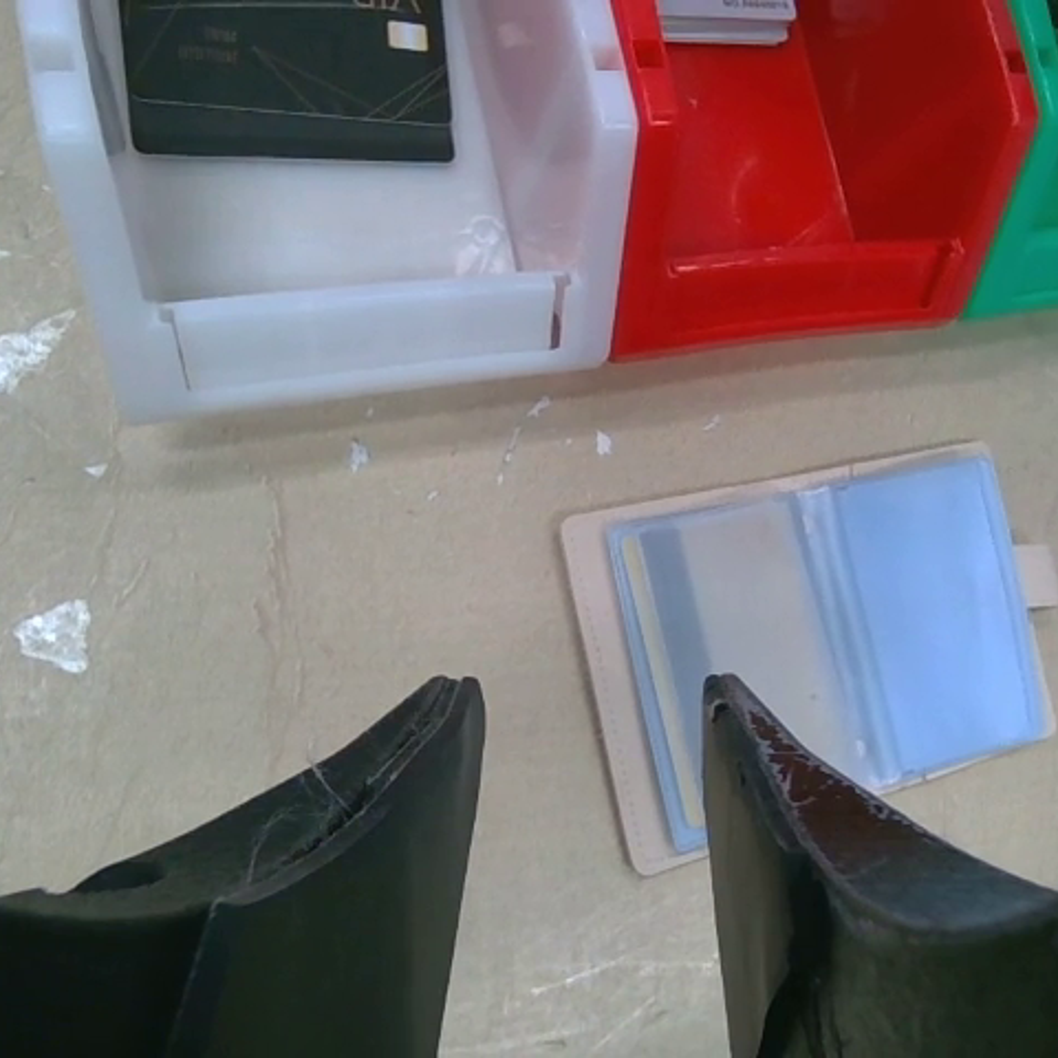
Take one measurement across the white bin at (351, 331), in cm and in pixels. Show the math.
True span ≈ 11.8 cm
Edge pixels: (62, 211), (627, 211)
Span in the image = 627 − 62 = 565 px
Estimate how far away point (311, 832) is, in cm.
8.3
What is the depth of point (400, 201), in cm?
27.1
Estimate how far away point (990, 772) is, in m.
0.316
